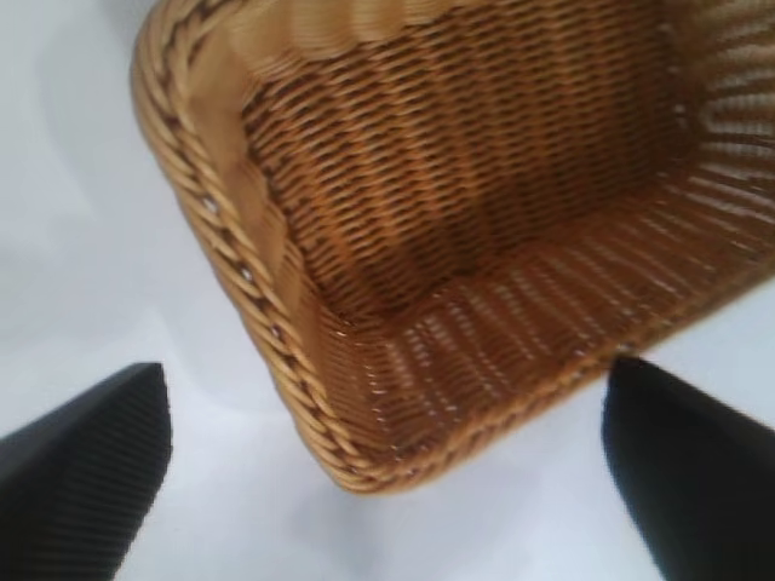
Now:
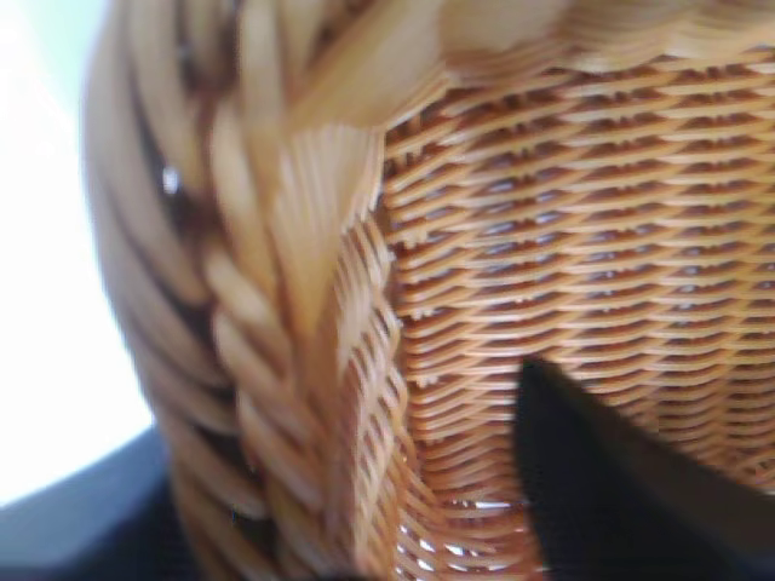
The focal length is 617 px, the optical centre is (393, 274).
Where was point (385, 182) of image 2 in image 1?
[248, 137]
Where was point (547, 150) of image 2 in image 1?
[325, 100]
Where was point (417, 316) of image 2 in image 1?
[290, 207]
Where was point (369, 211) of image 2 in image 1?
[245, 154]
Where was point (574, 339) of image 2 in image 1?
[381, 200]
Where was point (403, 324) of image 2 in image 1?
[286, 217]
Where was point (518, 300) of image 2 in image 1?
[341, 185]
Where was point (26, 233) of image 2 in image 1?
[64, 222]
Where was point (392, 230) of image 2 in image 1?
[260, 161]
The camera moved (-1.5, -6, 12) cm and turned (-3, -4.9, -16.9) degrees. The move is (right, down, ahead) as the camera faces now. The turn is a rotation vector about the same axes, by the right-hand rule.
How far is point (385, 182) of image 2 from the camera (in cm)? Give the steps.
In image 1: (248, 137)
Lens distortion: small
Corrected for the turn = (248, 137) rotated by (3, 4.9, 16.9) degrees = (351, 76)
Parallax in y = 76 - 182 = -106 px
Pixels from centre = 76 - 274 = -198 px
Depth = (focal length * move down - pixels from centre * move ahead) / parallax = (617 * (-6) - (-198) * 12) / (-106) = (-3702 - (-2376)) / (-106) = -1326 / (-106) = 12.5 cm
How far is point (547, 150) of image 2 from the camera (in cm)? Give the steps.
In image 1: (325, 100)
Lens distortion: small
Corrected for the turn = (325, 100) rotated by (3, 4.9, 16.9) degrees = (436, 61)
Parallax in x = 436 - 547 = -111 px
Pixels from centre = 436 - 393 = 43 px
Depth = (focal length * move right - pixels from centre * move ahead) / parallax = (617 * (-1.5) - 43 * 12) / (-111) = (-925.5 - 516) / (-111) = -1441.5 / (-111) = 13.0 cm
